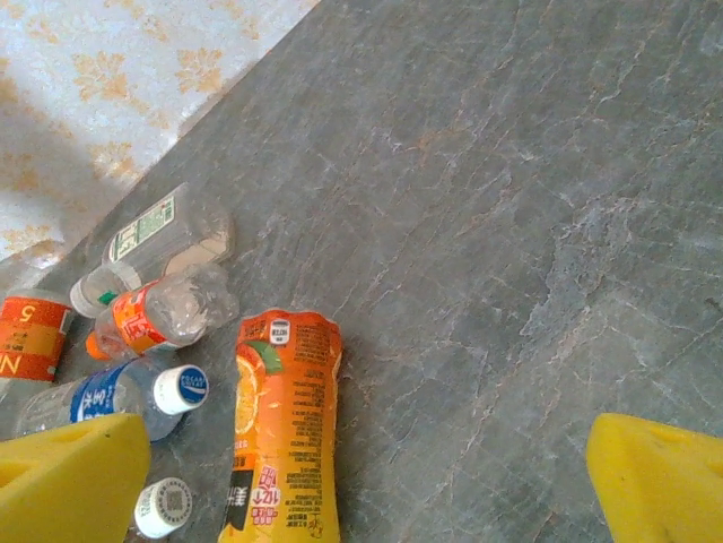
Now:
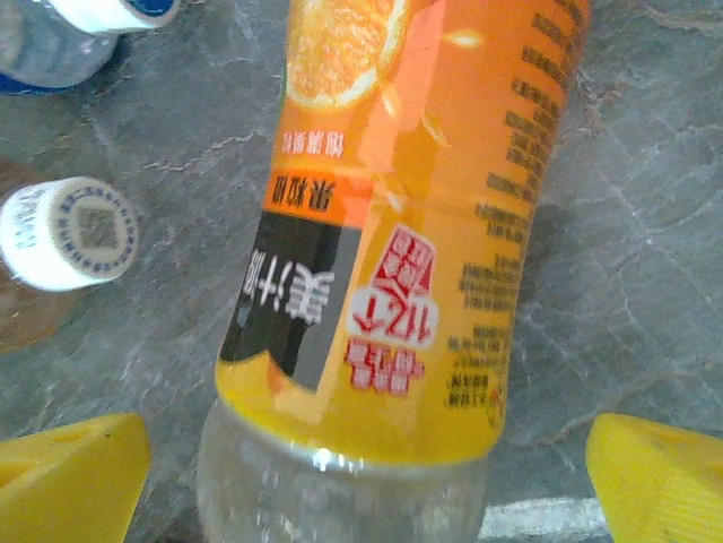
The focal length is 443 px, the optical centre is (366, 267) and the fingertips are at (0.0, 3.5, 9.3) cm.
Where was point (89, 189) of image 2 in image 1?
[171, 482]
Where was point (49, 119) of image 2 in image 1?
[151, 454]
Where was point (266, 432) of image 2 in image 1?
out of view
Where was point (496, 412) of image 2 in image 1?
[316, 530]
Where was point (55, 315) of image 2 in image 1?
out of view
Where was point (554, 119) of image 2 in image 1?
[315, 416]
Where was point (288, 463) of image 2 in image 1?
out of view
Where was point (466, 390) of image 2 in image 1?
[295, 520]
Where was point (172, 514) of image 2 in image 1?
out of view
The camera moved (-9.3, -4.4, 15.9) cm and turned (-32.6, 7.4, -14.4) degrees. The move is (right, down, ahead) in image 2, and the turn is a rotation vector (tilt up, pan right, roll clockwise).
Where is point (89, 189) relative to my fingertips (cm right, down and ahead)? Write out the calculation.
Same point in image 1: (171, 482)
Lens distortion: small, but the shift is too small to rely on once the turn is undone
Estimated depth ≈ 12.0 cm
Right of the camera = (x − centre x) × depth ÷ focal length = (89 − 366) × 12.0 ÷ 443 = -7.5 cm
Down from the camera = (y − centre y) × depth ÷ focal length = (189 − 267) × 12.0 ÷ 443 = -2.1 cm
Offset = (right, down, depth) − fingertips = (-7.5, -2.1, 12.0) − (0.0, 3.5, 9.3) = (-7.5, -5.6, 2.7) cm
Is that point where the fingertips would close? no
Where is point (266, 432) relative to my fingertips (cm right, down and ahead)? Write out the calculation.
Same point in image 1: out of view, so can't triangulate
Estimated depth ≈ 7.5 cm
Right of the camera = (x − centre x) × depth ÷ focal length = (266 − 366) × 7.5 ÷ 443 = -1.7 cm
Down from the camera = (y − centre y) × depth ÷ focal length = (432 − 267) × 7.5 ÷ 443 = 2.8 cm
Offset = (right, down, depth) − fingertips = (-1.7, 2.8, 7.5) − (0.0, 3.5, 9.3) = (-1.7, -0.7, -1.8) cm
Is that point where the fingertips would close? maybe
